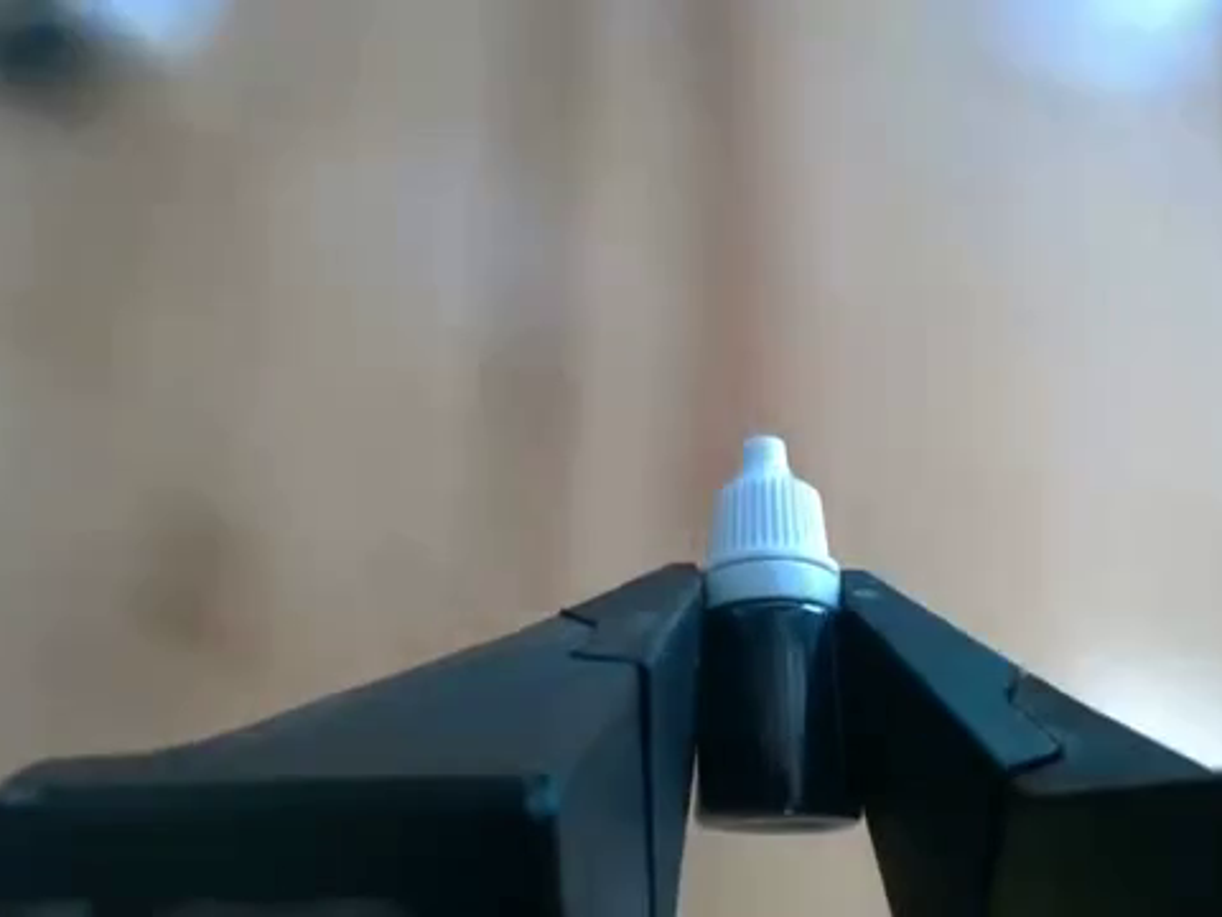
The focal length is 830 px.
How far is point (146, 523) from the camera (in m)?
0.177
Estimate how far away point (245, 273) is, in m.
0.196
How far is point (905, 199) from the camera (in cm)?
28.8
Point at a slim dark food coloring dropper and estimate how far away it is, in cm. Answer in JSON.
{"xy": [765, 668], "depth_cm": 9.0}
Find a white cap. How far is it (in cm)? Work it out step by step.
Position in the image: (765, 531)
Edge pixels: (714, 520), (823, 520)
Size in the image = 823 - 714 = 109 px
True size ≈ 1.3 cm
Depth = focal length · true size / size in the image = 830 · 1.3 / 109 = 9.9 cm
